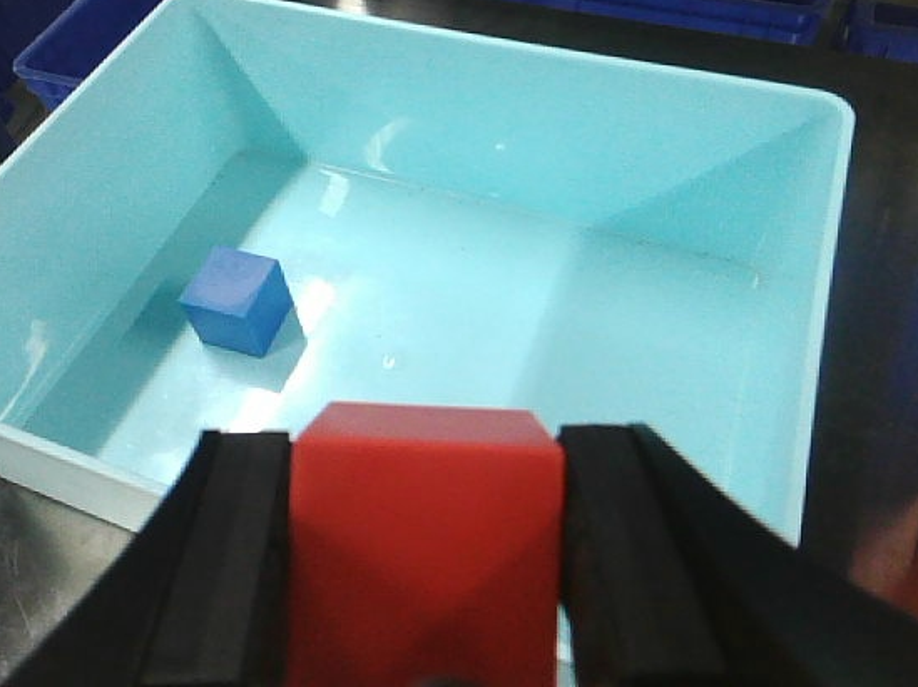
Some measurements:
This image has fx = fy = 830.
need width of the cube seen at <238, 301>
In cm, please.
4.5 cm
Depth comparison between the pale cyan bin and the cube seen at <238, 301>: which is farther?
the pale cyan bin
